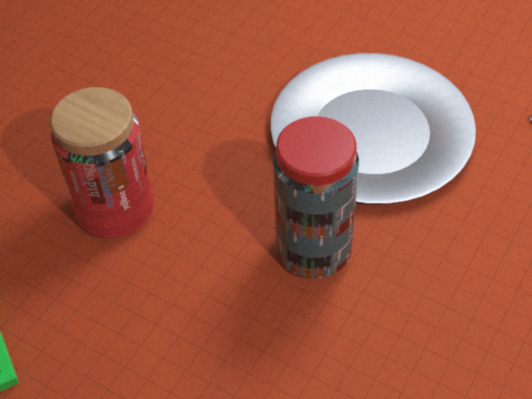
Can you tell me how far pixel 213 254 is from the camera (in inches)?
32.22

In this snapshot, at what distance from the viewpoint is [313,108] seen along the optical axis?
36.25 inches

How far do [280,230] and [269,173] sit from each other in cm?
12.4

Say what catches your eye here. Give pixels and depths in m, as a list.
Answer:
- plate (386, 120): 0.910 m

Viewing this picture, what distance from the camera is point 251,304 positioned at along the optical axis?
784 millimetres

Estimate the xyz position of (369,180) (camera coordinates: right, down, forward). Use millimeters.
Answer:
(100, -18, 856)

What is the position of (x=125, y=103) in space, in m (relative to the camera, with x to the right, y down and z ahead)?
(-0.121, -0.082, 0.757)

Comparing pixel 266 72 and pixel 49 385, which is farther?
pixel 266 72

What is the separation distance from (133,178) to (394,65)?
33.0 cm

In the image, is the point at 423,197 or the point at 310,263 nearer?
the point at 310,263

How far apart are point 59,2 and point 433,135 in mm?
474

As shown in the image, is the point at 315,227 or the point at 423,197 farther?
the point at 423,197

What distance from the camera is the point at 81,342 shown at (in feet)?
2.511

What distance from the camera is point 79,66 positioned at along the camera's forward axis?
0.980 metres

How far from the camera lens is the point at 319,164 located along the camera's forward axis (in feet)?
2.260

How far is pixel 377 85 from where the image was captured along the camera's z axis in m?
0.940

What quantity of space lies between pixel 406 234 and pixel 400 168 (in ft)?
0.255

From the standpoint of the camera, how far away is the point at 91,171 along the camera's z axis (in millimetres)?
750
